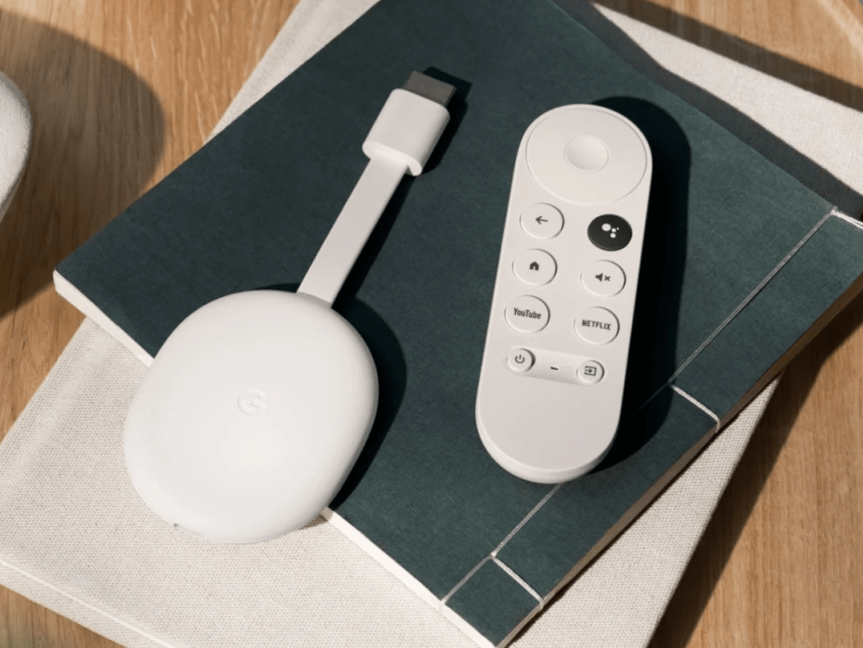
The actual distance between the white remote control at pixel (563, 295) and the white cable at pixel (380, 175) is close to 0.067 meters.
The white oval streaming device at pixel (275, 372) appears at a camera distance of 0.426 meters.
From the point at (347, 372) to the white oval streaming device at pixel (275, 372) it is 0.020 meters.
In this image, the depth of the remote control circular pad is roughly 0.466 meters.
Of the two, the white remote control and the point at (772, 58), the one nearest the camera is the white remote control.
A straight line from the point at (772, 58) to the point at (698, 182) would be 0.088 meters long.
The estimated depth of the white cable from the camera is 0.471 meters.
